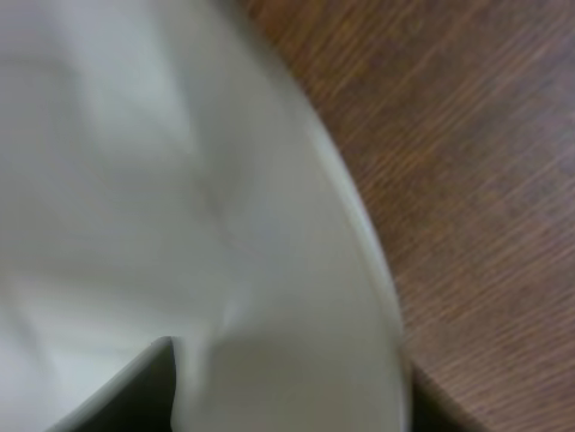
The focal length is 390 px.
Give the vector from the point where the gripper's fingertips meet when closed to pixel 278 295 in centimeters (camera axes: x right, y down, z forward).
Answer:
(0.4, -1.1, 1.8)

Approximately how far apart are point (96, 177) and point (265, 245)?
0.170 feet

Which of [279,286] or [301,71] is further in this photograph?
[279,286]

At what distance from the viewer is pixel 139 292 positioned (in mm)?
122

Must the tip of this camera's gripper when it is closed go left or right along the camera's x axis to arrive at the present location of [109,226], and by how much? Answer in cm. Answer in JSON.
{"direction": "left", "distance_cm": 4.7}

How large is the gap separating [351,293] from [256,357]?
0.128ft

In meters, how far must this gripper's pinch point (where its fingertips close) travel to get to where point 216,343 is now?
0.03

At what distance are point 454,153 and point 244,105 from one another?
0.05 meters

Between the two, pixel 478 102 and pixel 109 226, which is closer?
pixel 478 102

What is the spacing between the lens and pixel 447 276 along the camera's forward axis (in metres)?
0.10

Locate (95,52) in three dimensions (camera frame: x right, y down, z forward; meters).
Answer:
(-0.047, -0.040, 0.091)

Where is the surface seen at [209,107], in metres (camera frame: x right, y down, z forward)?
(-0.019, -0.026, 0.093)

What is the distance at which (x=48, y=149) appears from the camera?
0.11m

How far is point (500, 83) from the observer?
0.08 meters

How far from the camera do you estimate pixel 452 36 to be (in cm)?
7.7

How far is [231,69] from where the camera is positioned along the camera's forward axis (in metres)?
0.09

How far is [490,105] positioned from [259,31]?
5.0 centimetres

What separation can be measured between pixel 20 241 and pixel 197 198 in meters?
0.07

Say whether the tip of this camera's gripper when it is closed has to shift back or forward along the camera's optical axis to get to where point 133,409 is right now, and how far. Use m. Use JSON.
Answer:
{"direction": "back", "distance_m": 0.033}

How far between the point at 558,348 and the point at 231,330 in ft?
0.29

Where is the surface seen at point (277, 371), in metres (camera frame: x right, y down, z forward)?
(-0.003, 0.049, 0.123)

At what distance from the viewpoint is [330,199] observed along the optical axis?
3.83 inches

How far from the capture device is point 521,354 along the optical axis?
0.345 feet

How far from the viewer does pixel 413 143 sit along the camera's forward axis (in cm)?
8.7

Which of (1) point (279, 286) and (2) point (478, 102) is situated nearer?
(2) point (478, 102)
